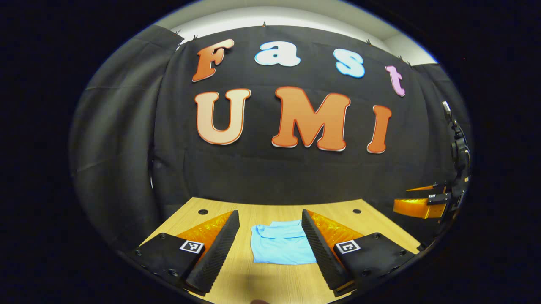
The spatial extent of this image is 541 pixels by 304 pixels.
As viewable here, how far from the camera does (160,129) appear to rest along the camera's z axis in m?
0.567

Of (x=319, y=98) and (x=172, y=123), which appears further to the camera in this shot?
(x=172, y=123)

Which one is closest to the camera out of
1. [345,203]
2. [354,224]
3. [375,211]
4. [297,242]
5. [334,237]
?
[334,237]

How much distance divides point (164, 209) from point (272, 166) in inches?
28.95

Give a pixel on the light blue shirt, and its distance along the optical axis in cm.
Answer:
(281, 248), 35.9 cm

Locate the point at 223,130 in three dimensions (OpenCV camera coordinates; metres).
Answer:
(-0.223, -0.129, 0.606)

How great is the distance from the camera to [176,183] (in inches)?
25.76

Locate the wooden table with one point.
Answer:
(380, 222)

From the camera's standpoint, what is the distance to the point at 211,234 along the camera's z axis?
89 mm

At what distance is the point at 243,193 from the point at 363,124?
0.740m

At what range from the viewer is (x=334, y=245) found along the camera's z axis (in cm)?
6.7

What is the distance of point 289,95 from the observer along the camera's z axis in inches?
21.10

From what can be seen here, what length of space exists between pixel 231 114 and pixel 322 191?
0.637 m

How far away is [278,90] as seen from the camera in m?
0.534

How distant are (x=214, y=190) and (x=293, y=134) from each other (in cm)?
54.6

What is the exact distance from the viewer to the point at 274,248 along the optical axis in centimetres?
35.6

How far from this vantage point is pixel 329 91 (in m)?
0.513

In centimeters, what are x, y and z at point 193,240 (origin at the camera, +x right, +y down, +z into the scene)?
(-6.0, 7.7, 7.2)

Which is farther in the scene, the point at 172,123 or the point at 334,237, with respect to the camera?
the point at 172,123
